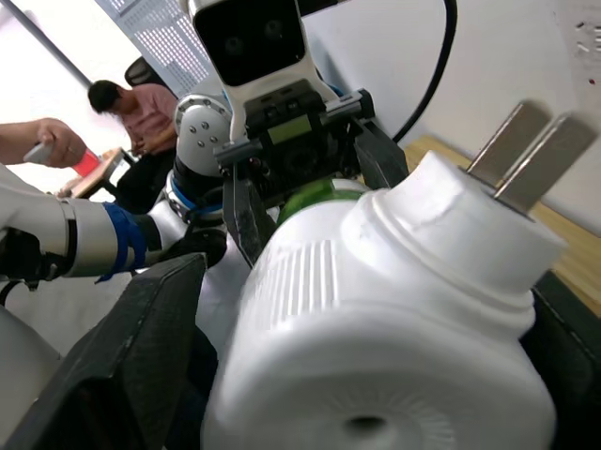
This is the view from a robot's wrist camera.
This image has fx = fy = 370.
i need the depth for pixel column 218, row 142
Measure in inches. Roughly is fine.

11

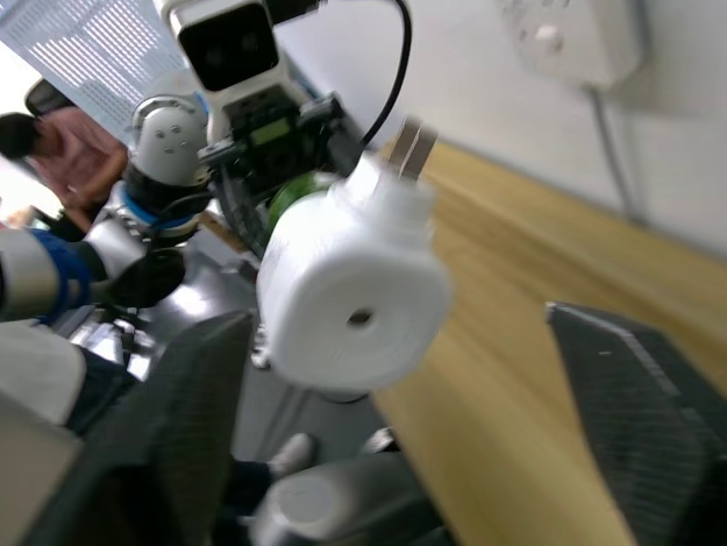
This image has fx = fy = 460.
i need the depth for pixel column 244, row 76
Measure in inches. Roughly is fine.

8

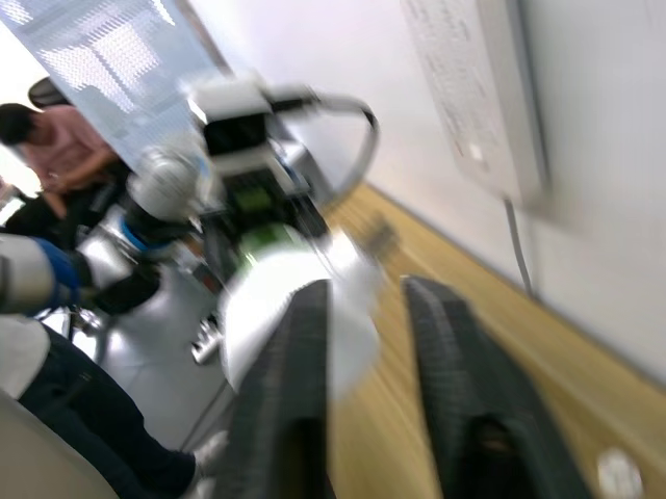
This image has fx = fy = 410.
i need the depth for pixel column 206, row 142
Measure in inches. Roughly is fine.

10

